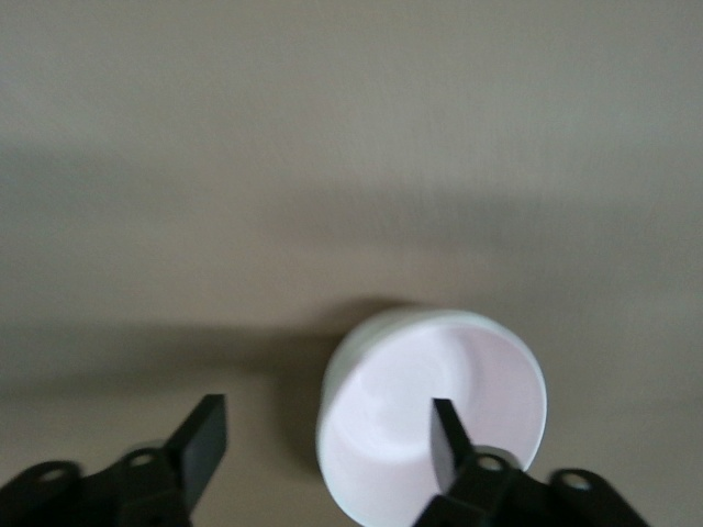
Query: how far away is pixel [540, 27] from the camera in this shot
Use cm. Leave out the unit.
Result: 22.6
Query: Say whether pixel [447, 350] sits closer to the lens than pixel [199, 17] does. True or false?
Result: false
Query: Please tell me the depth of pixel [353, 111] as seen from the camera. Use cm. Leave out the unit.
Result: 21.0
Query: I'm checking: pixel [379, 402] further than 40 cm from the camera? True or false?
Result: false
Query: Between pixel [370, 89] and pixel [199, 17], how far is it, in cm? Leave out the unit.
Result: 8.3
